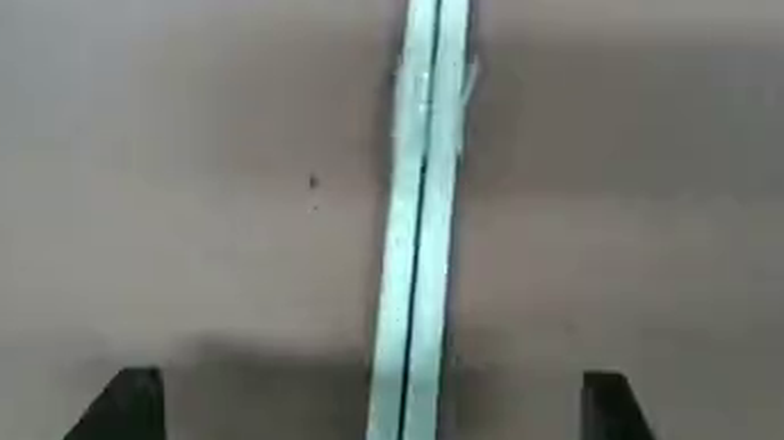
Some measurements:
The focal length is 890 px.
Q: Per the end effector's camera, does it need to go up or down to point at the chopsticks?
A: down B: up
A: B
